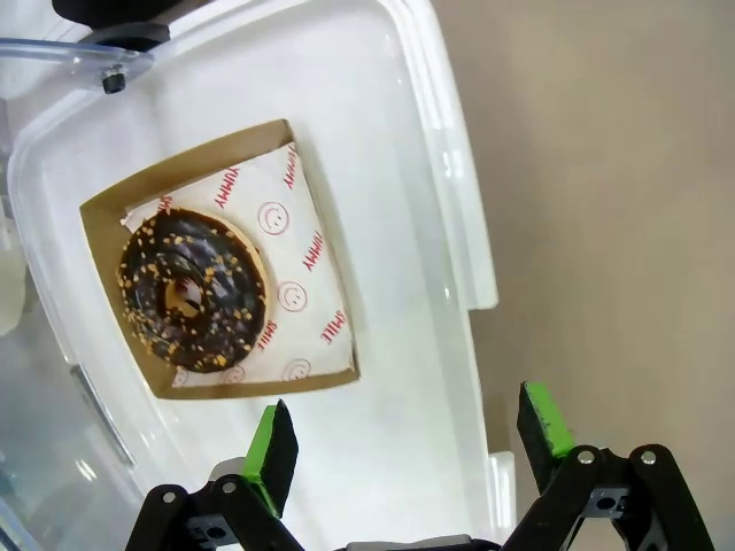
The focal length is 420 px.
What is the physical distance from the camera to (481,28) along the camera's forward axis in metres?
0.18

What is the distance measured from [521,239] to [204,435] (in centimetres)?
25.5

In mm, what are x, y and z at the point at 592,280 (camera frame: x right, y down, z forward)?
(126, 0, 209)

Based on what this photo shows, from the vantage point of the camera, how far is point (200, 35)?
0.17m

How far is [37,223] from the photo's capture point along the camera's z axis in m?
0.24

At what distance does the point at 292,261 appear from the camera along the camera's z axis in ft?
0.73

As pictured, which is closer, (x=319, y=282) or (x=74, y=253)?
(x=319, y=282)

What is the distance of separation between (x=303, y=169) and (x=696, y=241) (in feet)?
0.75

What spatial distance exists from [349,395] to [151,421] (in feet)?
0.56

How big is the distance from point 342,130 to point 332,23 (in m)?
0.05

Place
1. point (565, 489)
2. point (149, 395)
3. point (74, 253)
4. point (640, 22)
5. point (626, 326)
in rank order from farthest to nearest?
point (149, 395) → point (74, 253) → point (626, 326) → point (640, 22) → point (565, 489)

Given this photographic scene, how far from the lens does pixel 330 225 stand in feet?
0.70

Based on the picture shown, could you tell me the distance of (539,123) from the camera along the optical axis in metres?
0.19

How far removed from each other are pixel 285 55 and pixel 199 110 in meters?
0.06

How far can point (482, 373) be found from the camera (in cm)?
23.6

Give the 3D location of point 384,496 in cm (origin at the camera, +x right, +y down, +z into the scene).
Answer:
(1.3, 15.5, 27.2)

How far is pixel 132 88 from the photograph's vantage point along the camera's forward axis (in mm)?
195

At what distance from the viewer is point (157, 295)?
0.21m

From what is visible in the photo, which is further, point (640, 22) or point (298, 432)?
point (298, 432)

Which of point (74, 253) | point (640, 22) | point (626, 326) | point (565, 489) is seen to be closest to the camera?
point (565, 489)

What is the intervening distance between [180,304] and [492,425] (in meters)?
0.20

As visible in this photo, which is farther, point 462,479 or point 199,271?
point 462,479

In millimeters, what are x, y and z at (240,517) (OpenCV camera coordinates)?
(-29, 54, 82)
